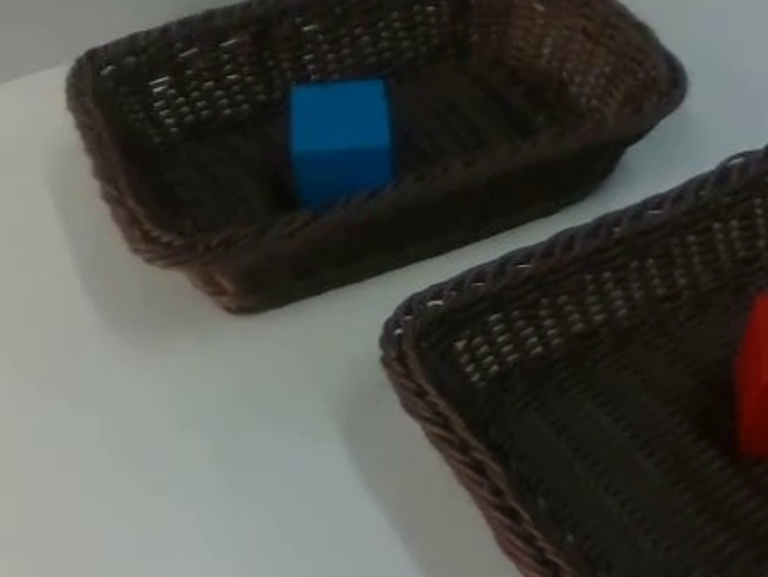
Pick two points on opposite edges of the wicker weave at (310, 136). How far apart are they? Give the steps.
True span ≈ 29.1 cm
Opposite edges: (109, 200), (647, 30)
Apparent span = √((647 - 109)² + (200 - 30)²) = 564 px
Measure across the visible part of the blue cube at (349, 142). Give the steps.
True span ≈ 4.9 cm
Opposite edges: (290, 148), (389, 139)
Apparent span = √((389 - 290)² + (148 - 139)²) = 99 px
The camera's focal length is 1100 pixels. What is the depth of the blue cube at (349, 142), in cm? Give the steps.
Depth = focal length · true span / apparent span = 1100 · 4.9 / 99 = 54.4 cm
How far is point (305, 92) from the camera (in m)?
0.57
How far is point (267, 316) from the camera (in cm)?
56.4
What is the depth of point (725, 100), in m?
0.65
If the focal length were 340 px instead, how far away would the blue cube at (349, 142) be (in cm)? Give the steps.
Depth = focal length · true span / apparent span = 340 · 4.9 / 99 = 16.8 cm
